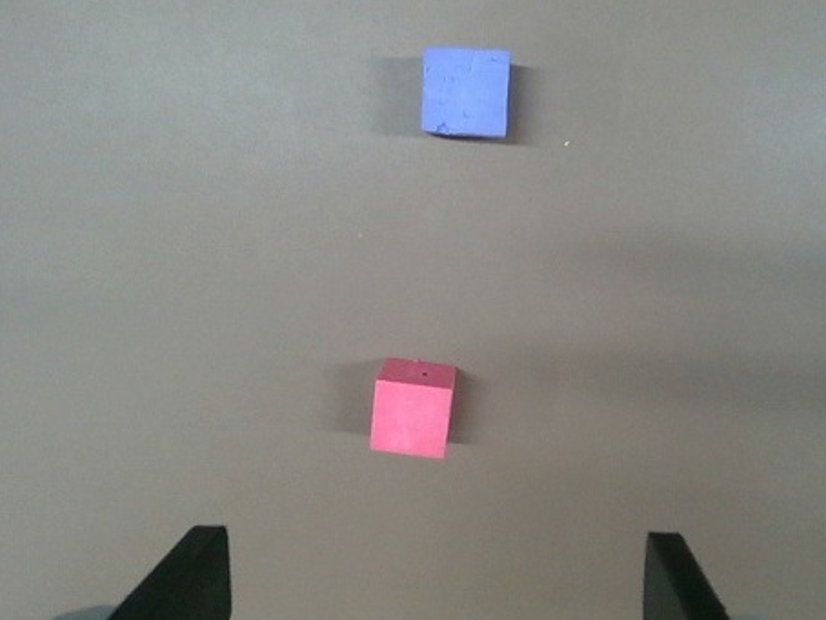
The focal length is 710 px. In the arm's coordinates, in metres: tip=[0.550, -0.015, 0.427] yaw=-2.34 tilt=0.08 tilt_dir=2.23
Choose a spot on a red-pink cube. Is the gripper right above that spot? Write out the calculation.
Red-pink cube: pixel (413, 390)
Where the gripper would land: (476, 294)
Gap right in the picture ≈ -0.049 m
Gap up in the picture ≈ -0.067 m
Picture right, in the arm's axes = (cos(yaw), sin(yaw)) = (cos(-2.34), sin(-2.34)) = (-0.696, -0.718)
Picture up, in the arm's axes = (-sin(yaw), cos(yaw)) = (0.718, -0.696)
Move = gap right · picture right + gap up · picture up = -0.049 · (-0.696, -0.718) + (-0.067) · (0.718, -0.696) = (-0.014, 0.082) m
New position = tip + move = (0.550, -0.015) + (-0.014, 0.082) = (0.536, 0.067) m
Distance to move = √((-0.014)² + 0.082²) = 0.083 m
Lined up (within 0.02 m)? 0.083 ≥ 0.02, so no
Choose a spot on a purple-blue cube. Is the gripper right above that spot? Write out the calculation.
Purple-blue cube: pixel (466, 80)
Where the gripper would land: (476, 294)
Gap right in the picture ≈ -0.003 m
Gap up in the picture ≈ 0.164 m
Picture right, in the arm's axes = (cos(yaw), sin(yaw)) = (cos(-2.34), sin(-2.34)) = (-0.696, -0.718)
Picture up, in the arm's axes = (-sin(yaw), cos(yaw)) = (0.718, -0.696)
Move = gap right · picture right + gap up · picture up = -0.003 · (-0.696, -0.718) + 0.164 · (0.718, -0.696) = (0.120, -0.112) m
New position = tip + move = (0.550, -0.015) + (0.120, -0.112) = (0.670, -0.127) m
Distance to move = √(0.120² + (-0.112)²) = 0.164 m
Lined up (within 0.02 m)? 0.164 ≥ 0.02, so no
